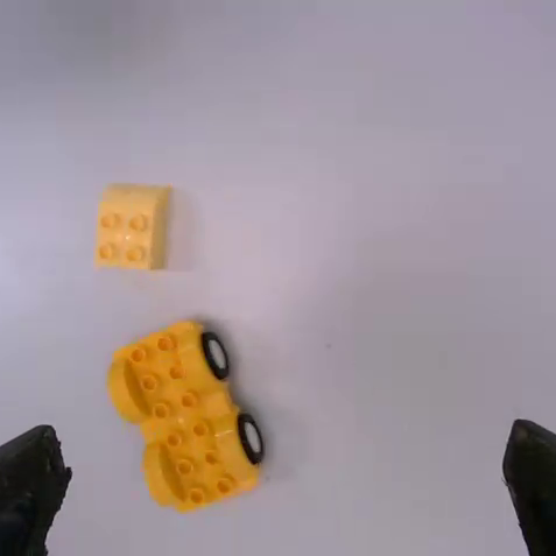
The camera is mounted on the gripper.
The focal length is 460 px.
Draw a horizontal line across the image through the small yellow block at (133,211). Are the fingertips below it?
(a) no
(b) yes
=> (b) yes
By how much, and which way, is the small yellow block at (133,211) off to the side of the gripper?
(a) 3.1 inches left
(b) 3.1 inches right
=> (a) 3.1 inches left
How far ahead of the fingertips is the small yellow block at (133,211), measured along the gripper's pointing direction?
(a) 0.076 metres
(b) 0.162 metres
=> (b) 0.162 metres
